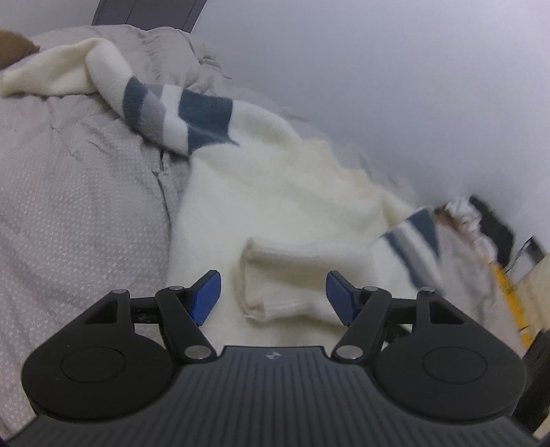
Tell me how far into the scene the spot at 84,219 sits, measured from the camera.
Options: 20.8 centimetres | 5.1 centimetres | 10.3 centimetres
20.8 centimetres

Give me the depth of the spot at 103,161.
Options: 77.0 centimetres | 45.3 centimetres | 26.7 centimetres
26.7 centimetres

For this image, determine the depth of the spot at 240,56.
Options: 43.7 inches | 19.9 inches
43.7 inches

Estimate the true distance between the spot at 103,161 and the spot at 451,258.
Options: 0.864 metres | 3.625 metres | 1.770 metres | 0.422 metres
0.864 metres

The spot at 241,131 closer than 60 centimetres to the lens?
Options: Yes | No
Yes

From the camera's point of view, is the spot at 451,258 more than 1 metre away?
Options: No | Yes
No

